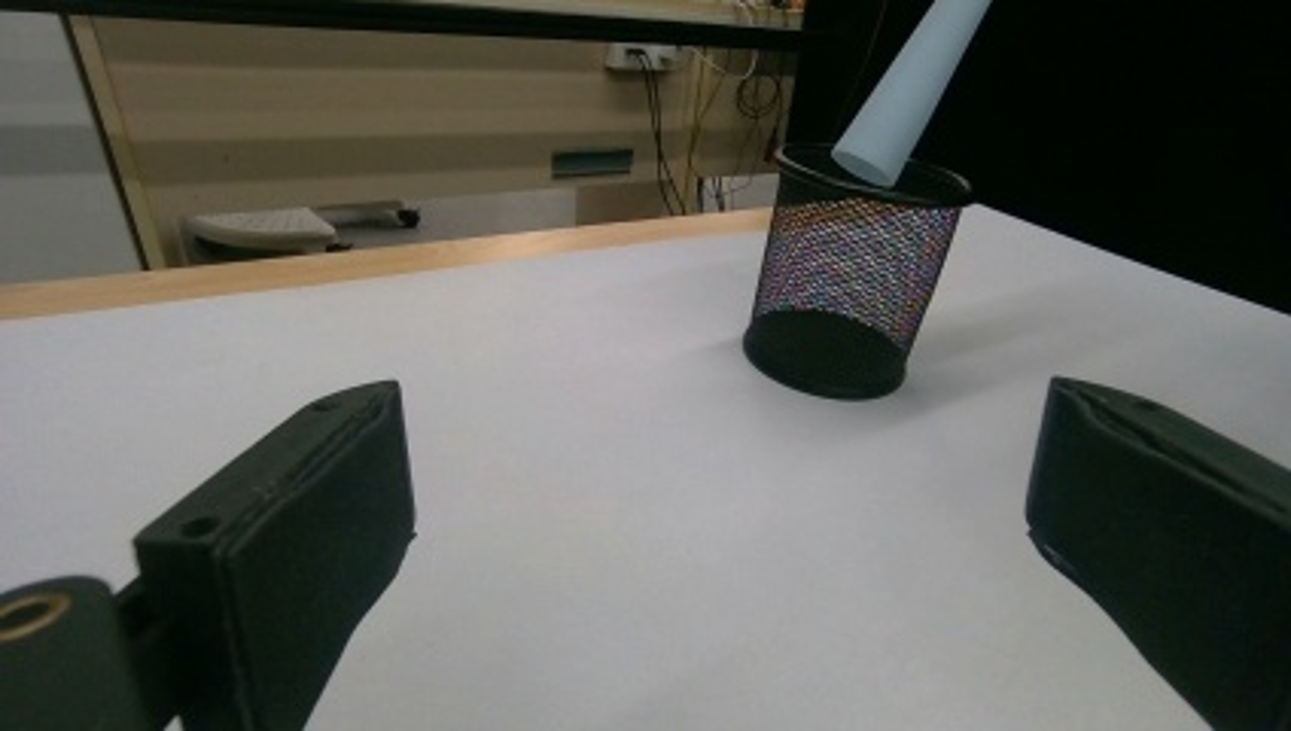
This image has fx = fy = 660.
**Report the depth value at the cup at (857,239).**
Somewhere near 10.9 inches.

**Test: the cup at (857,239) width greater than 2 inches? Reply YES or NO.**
YES.

